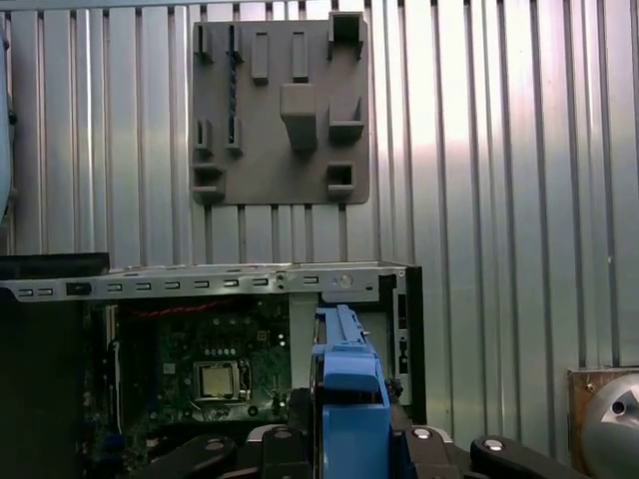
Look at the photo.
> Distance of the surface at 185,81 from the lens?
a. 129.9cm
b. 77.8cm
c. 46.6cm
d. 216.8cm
c. 46.6cm
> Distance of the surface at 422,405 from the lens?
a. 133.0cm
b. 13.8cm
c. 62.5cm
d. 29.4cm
d. 29.4cm
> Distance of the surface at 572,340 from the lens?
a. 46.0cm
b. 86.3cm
a. 46.0cm
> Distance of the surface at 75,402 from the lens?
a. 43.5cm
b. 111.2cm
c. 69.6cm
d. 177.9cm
a. 43.5cm
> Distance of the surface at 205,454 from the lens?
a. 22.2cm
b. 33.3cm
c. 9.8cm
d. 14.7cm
c. 9.8cm
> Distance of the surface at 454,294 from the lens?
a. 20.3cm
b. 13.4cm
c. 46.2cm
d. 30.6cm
c. 46.2cm
